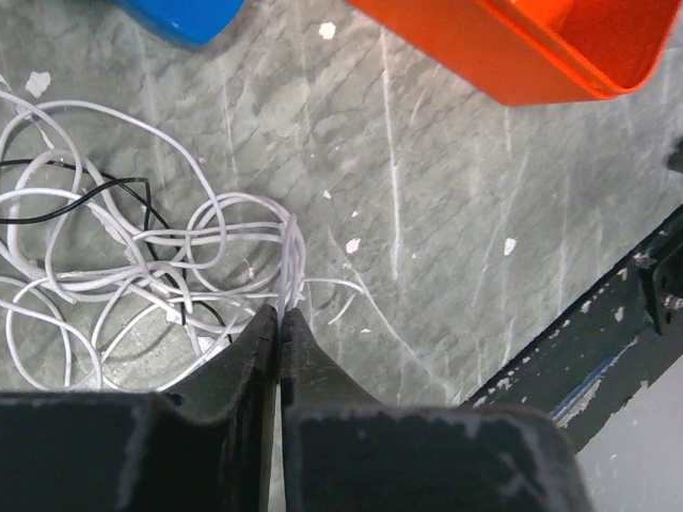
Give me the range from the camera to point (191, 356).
Approximately 19.4 centimetres.
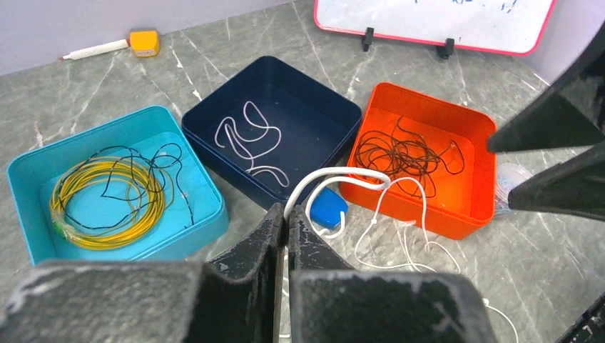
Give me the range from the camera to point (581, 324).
Approximately 36.3 centimetres.
